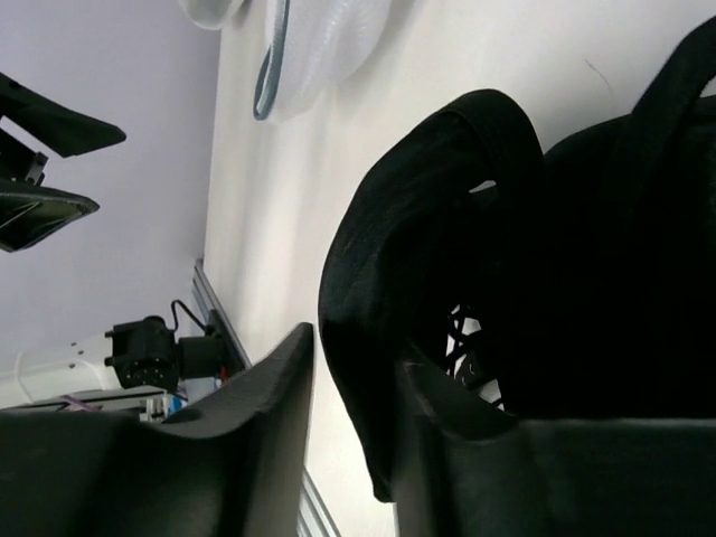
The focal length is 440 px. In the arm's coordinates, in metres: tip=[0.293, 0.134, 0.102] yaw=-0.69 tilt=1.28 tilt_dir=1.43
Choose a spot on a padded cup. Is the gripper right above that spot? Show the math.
Padded cup: at (369, 258)
Going straight down, the gripper lands at: (526, 326)
Gap right in the picture ≈ 0.027 m (measured in the arm's xy plane; from this camera angle, the point appears left of the landing spot)
Gap up in the picture ≈ 0.021 m
Picture right, in the arm's axes = (cos(yaw), sin(yaw)) = (cos(-0.69), sin(-0.69)) = (0.771, -0.637)
Picture up, in the arm's axes = (-sin(yaw), cos(yaw)) = (0.637, 0.771)
Move = gap right * picture right + gap up * picture up = 0.027 * (0.771, -0.637) + 0.021 * (0.637, 0.771) = (0.034, -0.001) m
New position = tip + move = (0.293, 0.134) + (0.034, -0.001) = (0.327, 0.133) m
Length of the move = sqrt(0.034^2 + (-0.001)^2) = 0.034 m
Lined up (within 0.02 m)? 0.034 >= 0.02, so no
